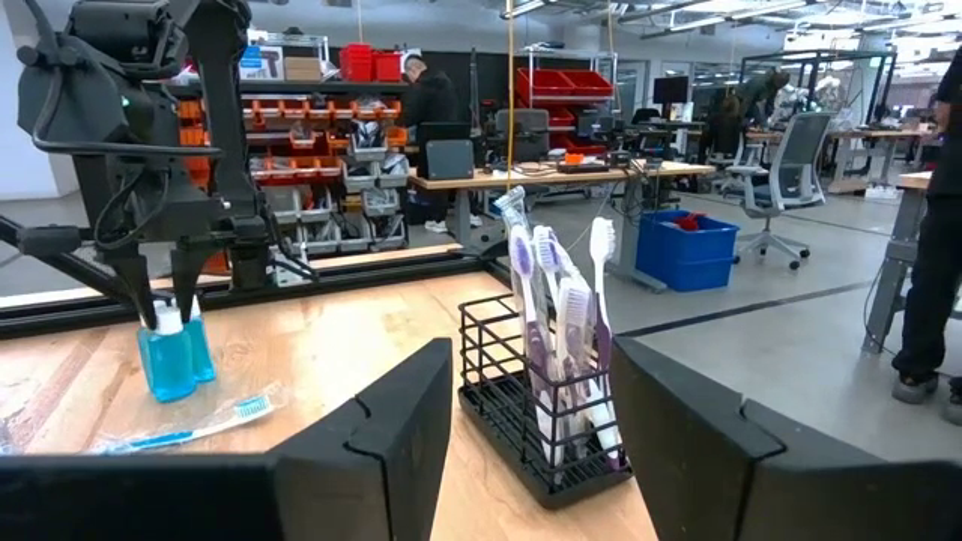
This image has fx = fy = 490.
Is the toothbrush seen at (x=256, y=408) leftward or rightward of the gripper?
left
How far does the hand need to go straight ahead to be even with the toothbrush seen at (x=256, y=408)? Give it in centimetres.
27.8
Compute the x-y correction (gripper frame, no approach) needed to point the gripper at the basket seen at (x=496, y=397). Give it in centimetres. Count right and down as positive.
[0.1, 20.7]
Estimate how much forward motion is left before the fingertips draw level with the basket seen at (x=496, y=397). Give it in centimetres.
28.1
